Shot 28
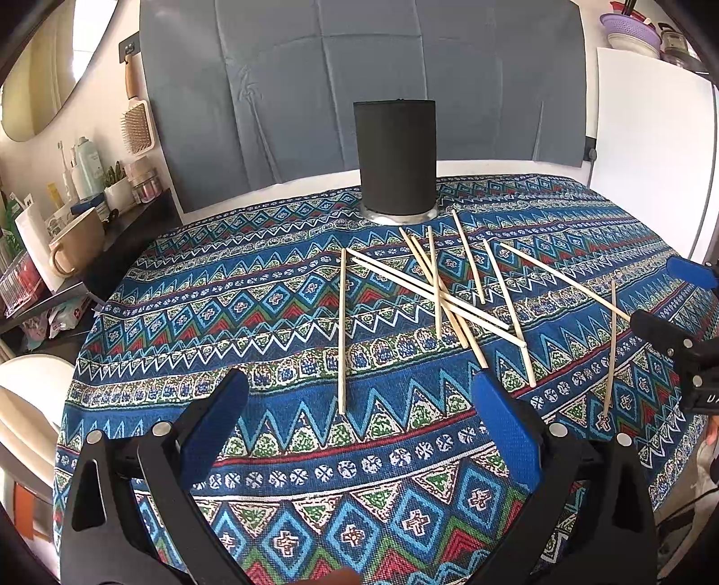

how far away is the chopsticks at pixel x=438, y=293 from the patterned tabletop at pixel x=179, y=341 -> Around 247 mm.
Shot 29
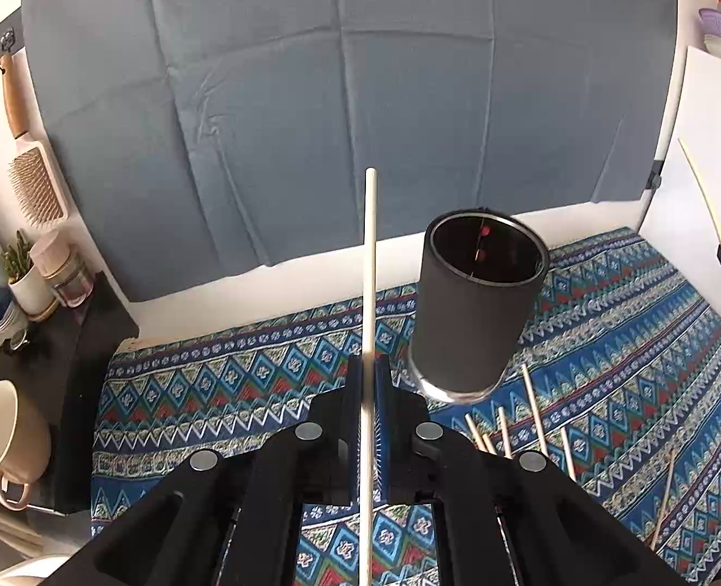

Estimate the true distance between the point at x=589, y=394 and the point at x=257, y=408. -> Around 380 mm.
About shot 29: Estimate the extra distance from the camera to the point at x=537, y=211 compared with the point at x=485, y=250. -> Around 256 mm.
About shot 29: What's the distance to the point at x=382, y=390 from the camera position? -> Around 99 mm.
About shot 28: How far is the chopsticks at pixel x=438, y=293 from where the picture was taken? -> Around 228 mm.
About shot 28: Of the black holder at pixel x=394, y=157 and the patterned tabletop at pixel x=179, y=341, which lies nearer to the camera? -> The patterned tabletop.
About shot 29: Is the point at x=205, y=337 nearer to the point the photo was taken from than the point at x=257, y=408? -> Nope.
